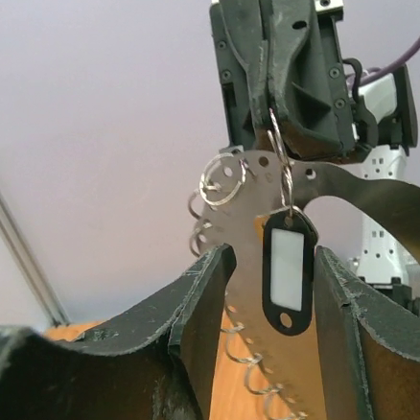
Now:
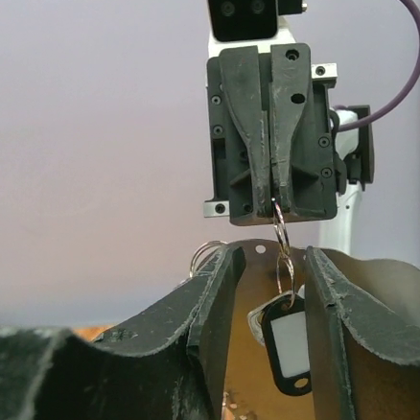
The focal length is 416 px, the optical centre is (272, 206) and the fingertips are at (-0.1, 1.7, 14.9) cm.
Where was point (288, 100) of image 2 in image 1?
[289, 27]
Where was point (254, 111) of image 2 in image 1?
[254, 42]
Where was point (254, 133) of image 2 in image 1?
[253, 59]
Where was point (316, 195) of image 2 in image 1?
[330, 125]
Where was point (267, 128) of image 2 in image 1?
[266, 53]
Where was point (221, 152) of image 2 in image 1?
[232, 100]
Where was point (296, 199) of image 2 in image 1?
[306, 125]
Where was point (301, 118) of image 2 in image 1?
[304, 43]
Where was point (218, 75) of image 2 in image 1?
[220, 20]
